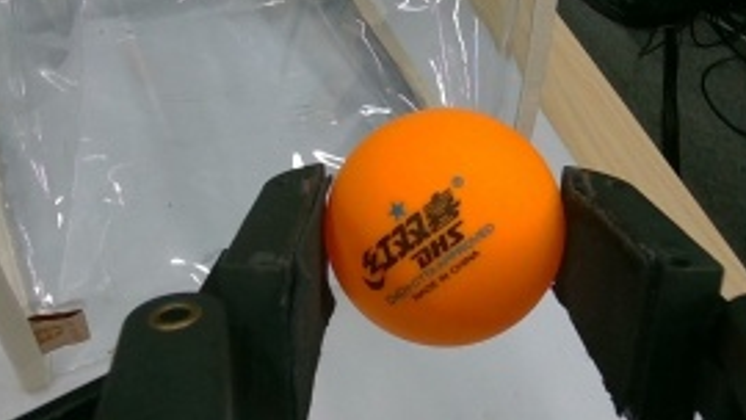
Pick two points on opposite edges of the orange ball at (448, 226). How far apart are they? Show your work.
Physical size ≈ 3.5 cm
Edge pixels: (327, 226), (562, 226)
Size in the image = 562 - 327 = 235 px
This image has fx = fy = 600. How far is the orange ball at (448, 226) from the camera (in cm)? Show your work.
Depth = focal length * physical size / size in the image = 600 * 3.5 / 235 = 8.9 cm
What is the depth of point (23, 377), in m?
0.24
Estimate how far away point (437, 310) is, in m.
0.08
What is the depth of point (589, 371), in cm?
32.6
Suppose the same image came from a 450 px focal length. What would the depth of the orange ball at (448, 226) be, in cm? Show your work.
Depth = focal length * physical size / size in the image = 450 * 3.5 / 235 = 6.7 cm
